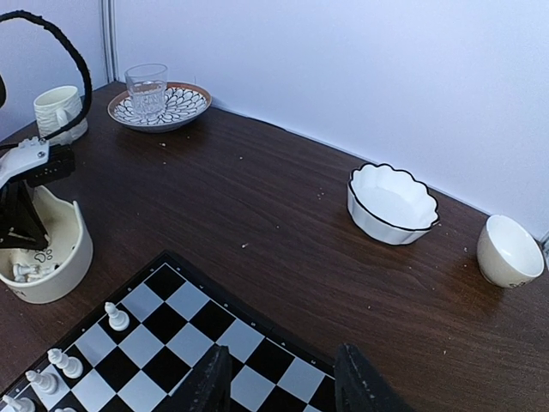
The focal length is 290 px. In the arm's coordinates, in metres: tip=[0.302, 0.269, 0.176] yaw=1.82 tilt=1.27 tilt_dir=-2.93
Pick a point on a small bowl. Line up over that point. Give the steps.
Small bowl: at (389, 205)
Spot straight below the gripper: below the image
Offset right in the image ≈ 0.185 m
Offset up in the image ≈ 0.280 m
Image right, in the arm's axes = (cos(yaw), sin(yaw)) = (cos(1.82), sin(1.82)) = (-0.247, 0.969)
Image up, in the arm's axes = (-sin(yaw), cos(yaw)) = (-0.969, -0.247)
Move = offset right * image right + offset up * image up = 0.185 * (-0.247, 0.969) + 0.280 * (-0.969, -0.247) = (-0.317, 0.110) m
New position = tip + move = (0.302, 0.269) + (-0.317, 0.110) = (-0.015, 0.379) m
Length of the move = sqrt((-0.317)^2 + 0.110^2) = 0.336 m
Lined up to begin with (within 0.02 m)? 0.336 >= 0.02, so no
